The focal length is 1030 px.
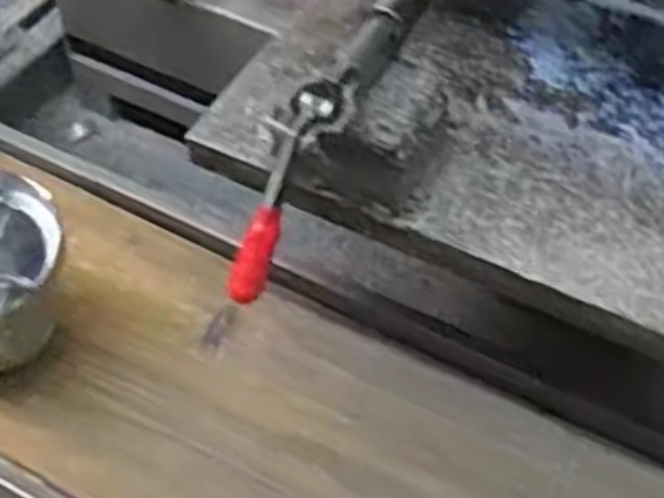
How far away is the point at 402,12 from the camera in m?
0.43

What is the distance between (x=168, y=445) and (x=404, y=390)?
4.95 inches

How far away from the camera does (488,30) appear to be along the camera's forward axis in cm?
53.2

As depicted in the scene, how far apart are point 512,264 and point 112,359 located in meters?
0.23

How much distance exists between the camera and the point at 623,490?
1.643 ft

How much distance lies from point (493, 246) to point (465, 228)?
0.049 ft

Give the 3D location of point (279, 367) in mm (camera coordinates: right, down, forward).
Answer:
(-28, 63, 549)

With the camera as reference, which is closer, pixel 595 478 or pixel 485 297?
pixel 595 478

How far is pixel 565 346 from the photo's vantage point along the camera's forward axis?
25.64 inches

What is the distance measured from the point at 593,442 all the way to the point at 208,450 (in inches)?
7.76

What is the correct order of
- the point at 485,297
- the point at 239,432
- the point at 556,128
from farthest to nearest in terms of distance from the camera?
the point at 485,297 → the point at 239,432 → the point at 556,128

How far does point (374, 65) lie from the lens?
1.402ft

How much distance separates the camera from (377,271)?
684 millimetres

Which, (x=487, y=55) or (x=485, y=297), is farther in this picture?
(x=485, y=297)

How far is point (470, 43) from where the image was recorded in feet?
1.73

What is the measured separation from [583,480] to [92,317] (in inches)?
10.69

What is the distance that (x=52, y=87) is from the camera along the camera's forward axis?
2.453 ft

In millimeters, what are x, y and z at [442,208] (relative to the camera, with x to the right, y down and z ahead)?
(49, -18, 454)

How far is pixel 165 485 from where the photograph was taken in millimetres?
526

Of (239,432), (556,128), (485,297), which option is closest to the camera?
(556,128)

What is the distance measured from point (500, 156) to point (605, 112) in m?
0.06

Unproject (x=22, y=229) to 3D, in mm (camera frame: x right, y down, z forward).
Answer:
(-161, -10, 539)

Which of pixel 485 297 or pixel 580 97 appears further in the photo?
pixel 485 297
